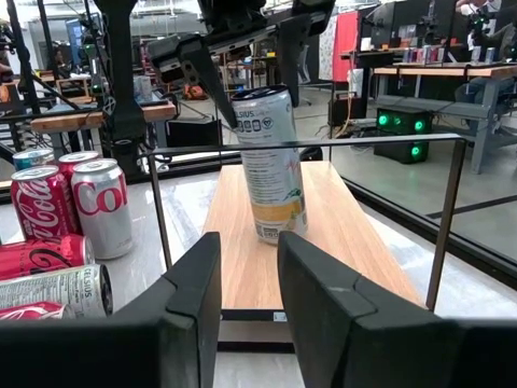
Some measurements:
From the camera's view, would pushing the silver-topped can at column 31, row 157 on its right side make it slide toward the long pale plank at column 343, row 233? Answer: no
If the long pale plank at column 343, row 233 were pushed sideways toward the image's middle, would it go right or left? Answer: left
If the photo were rotated 90 degrees clockwise, which would be further right: the silver-topped can at column 31, row 157 or the long pale plank at column 343, row 233? Answer: the silver-topped can
Suppose the image is rotated 180 degrees. Which of the silver-topped can at column 31, row 157 or the long pale plank at column 343, row 233 would end up nearer the bottom edge? Answer: the silver-topped can
Which side of the frame, left or right, holds the silver-topped can at column 31, row 157? Answer: left
